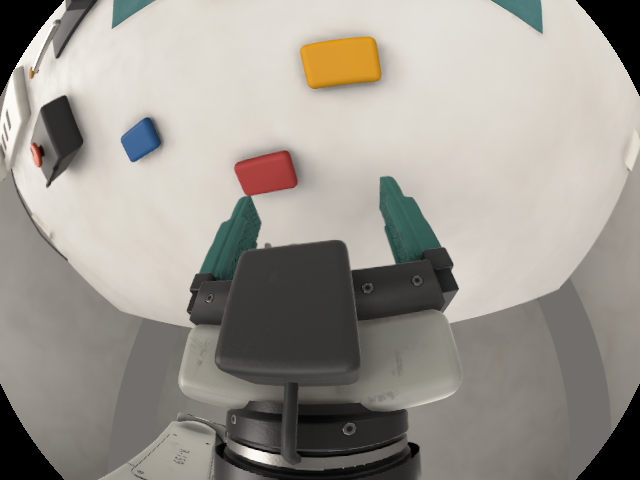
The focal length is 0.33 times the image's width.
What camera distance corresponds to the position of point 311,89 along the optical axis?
0.479ft

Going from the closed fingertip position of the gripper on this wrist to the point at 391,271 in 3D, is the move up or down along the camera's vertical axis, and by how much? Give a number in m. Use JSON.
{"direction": "down", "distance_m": 0.041}

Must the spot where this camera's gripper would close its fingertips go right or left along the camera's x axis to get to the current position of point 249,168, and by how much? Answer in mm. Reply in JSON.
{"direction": "left", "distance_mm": 65}

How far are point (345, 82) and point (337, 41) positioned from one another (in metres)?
0.035

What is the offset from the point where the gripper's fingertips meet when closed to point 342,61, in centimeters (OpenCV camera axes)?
(2.0, -10.4, -3.8)

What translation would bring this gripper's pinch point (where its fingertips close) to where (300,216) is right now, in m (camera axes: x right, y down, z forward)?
(-0.020, 0.002, 0.089)

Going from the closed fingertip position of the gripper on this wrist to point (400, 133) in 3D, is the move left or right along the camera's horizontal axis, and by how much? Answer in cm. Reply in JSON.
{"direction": "right", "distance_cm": 7.7}

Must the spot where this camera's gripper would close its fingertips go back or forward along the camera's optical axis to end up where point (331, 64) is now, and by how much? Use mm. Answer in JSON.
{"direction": "back", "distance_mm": 36}

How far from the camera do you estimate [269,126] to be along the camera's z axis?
17.1 cm

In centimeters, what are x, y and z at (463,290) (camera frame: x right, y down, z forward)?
(29.0, 10.2, 35.0)

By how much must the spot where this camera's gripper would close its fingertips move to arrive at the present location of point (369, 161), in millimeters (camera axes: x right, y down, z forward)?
(51, -47, 36)

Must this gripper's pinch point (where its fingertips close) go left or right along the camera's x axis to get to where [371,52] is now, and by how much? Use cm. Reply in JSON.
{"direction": "right", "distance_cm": 4.1}

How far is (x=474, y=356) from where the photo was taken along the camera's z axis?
1.504 meters

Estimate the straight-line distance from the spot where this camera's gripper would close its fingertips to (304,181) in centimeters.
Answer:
6.5

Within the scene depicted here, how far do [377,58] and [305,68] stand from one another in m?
0.056

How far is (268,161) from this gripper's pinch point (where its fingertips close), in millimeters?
68

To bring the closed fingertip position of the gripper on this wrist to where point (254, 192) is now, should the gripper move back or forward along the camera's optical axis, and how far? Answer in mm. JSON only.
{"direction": "forward", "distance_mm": 51}

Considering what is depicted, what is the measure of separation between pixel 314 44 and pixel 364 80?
0.048 meters

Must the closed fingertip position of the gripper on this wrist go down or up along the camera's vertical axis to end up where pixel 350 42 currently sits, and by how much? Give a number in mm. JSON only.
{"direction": "up", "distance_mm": 116}

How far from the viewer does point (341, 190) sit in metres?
0.217
